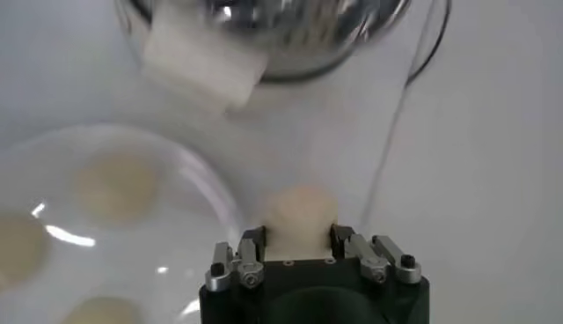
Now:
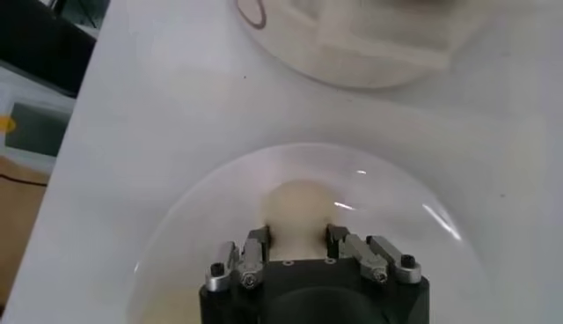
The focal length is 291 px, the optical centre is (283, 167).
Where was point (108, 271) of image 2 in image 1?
out of view
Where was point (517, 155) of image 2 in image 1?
[303, 175]
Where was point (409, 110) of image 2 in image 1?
[238, 124]
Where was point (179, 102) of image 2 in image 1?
[39, 59]
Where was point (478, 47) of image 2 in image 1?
[302, 94]
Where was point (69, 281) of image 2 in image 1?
out of view
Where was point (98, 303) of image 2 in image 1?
out of view
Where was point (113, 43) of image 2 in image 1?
out of view
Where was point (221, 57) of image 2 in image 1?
[92, 34]
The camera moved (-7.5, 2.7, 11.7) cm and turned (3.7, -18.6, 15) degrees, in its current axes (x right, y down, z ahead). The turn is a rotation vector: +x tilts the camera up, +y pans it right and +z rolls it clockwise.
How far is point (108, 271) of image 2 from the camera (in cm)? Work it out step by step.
In image 1: out of view, so can't triangulate
Estimated depth ≈ 25.6 cm
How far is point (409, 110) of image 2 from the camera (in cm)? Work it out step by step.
In image 1: (238, 124)
Lens distortion: small
Corrected for the turn = (238, 124) rotated by (-3.7, 18.6, -15) degrees = (325, 144)
Parallax in x = 325 − 409 = -84 px
Pixels from centre = 325 − 283 = 42 px
Depth = (focal length × move right − pixels from centre × move ahead) / parallax = (291 × (-7.5) − 42 × 11.7) / (-84) = (-2182.5 − 491.4) / (-84) = -2673.9 / (-84) = 31.8 cm
